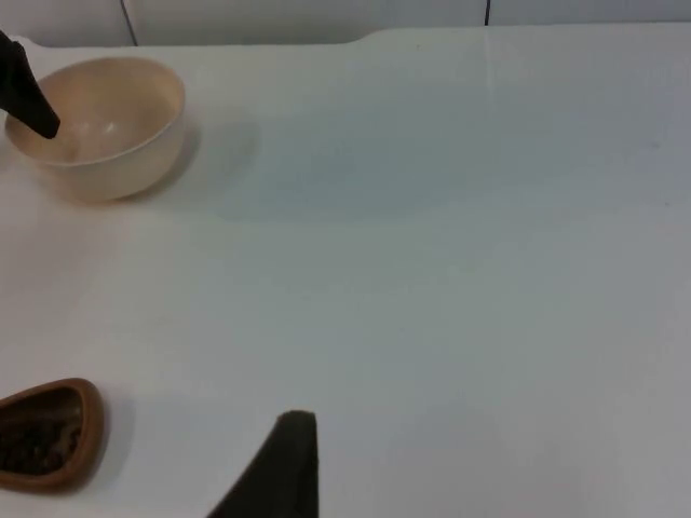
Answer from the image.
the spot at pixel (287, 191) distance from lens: 57.5 centimeters
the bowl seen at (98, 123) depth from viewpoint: 61.6 centimeters
